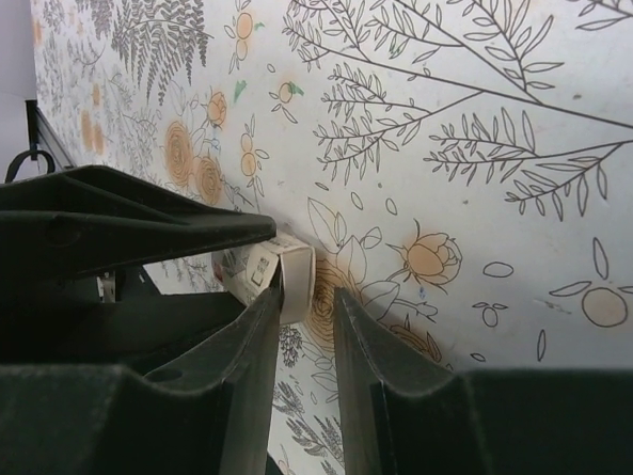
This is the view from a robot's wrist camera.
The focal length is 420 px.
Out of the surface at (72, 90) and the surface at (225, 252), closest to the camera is the surface at (225, 252).
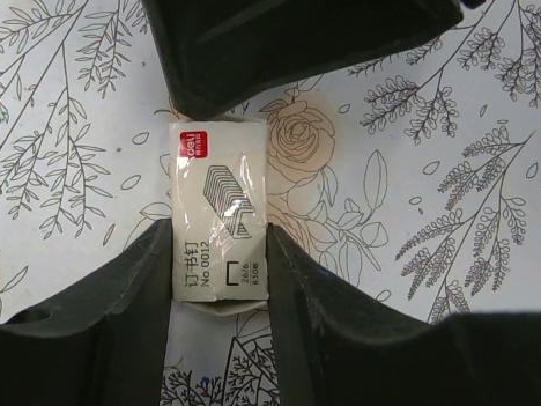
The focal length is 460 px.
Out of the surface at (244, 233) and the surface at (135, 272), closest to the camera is the surface at (135, 272).
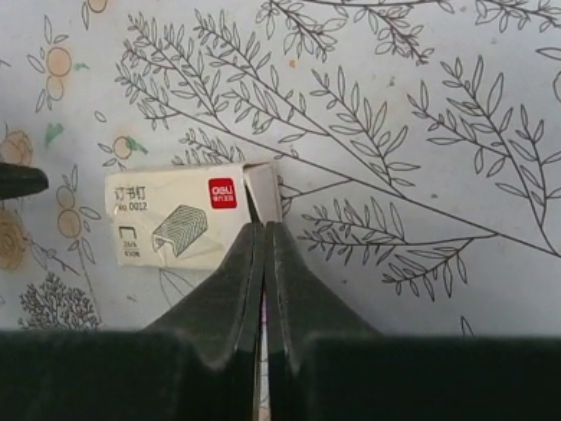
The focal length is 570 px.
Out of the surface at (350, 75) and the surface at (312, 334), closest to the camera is the surface at (312, 334).
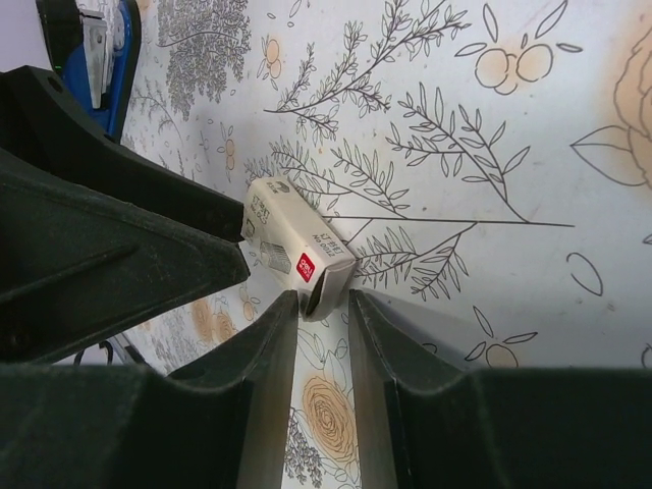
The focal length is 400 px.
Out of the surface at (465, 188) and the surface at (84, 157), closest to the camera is the surface at (465, 188).
